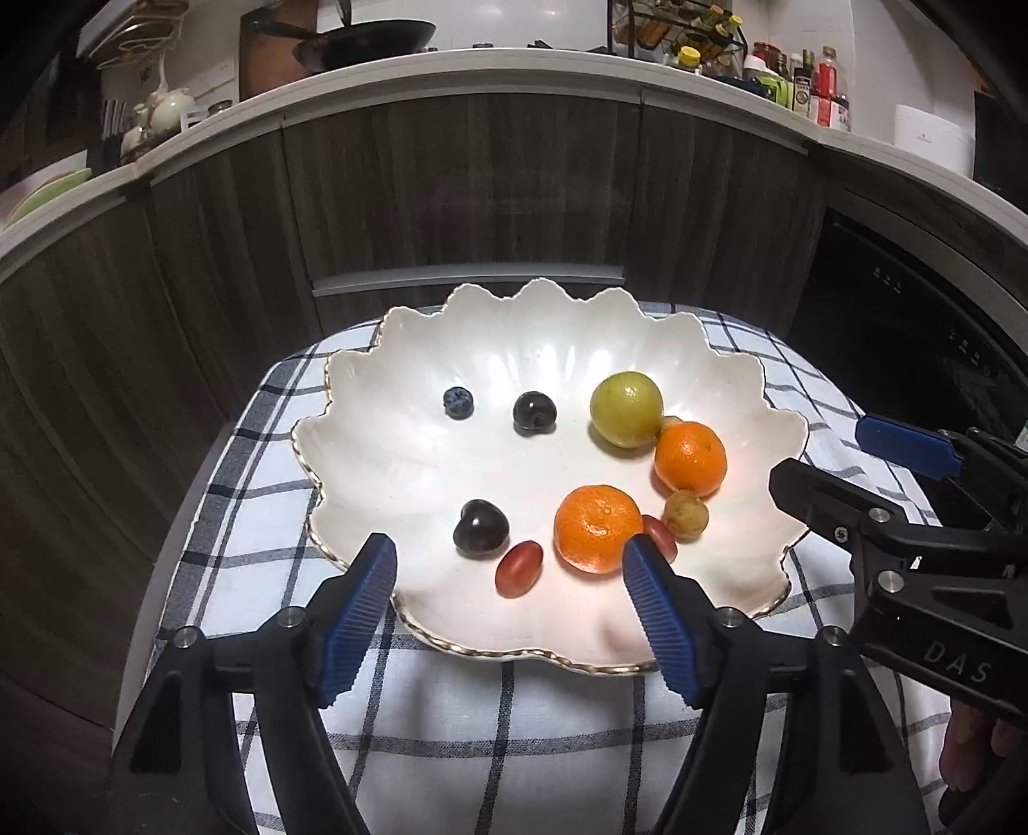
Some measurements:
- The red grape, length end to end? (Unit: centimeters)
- About 3.1 cm
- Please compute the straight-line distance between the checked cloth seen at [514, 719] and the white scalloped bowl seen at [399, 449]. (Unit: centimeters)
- About 17.0 cm
